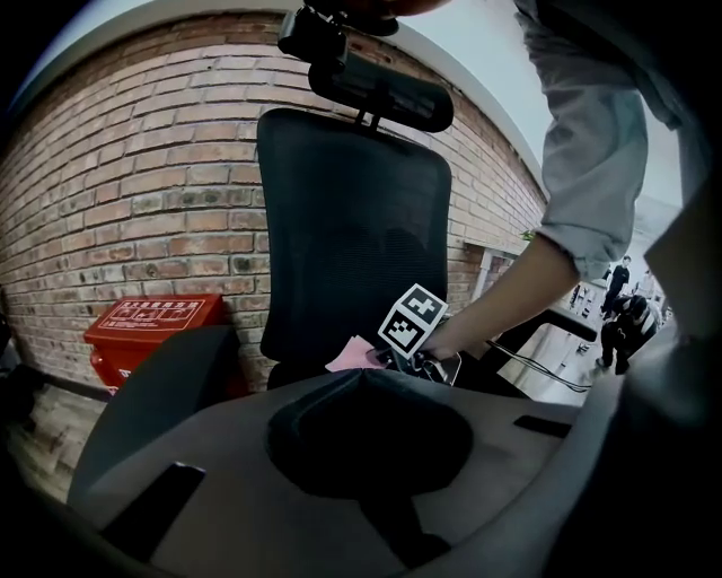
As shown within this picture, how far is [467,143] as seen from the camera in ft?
1.900

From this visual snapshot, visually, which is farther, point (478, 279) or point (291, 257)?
point (478, 279)

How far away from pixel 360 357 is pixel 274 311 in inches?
7.91

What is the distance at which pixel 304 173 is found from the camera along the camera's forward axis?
11.58 inches

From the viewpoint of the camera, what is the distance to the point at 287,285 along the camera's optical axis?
29.9cm

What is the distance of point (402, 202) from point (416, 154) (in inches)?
7.11

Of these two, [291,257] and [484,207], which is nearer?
[291,257]

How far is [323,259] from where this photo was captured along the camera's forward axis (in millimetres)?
328

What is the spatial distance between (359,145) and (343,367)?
0.514 m

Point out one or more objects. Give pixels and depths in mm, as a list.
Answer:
- backrest [351,227]: 345 mm
- cloth [351,358]: 356 mm

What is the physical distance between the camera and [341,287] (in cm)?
35.3

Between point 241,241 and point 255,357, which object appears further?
point 255,357

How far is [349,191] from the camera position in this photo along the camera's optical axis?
33.6cm

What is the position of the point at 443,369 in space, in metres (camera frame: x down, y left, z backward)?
(0.142, -0.140, -0.259)

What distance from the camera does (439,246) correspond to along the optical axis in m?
0.443

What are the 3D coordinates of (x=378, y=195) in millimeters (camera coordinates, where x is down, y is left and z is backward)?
(-210, -38, -364)

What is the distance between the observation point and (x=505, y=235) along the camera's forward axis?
3.182 ft

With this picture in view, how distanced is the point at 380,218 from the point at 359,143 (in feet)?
0.642
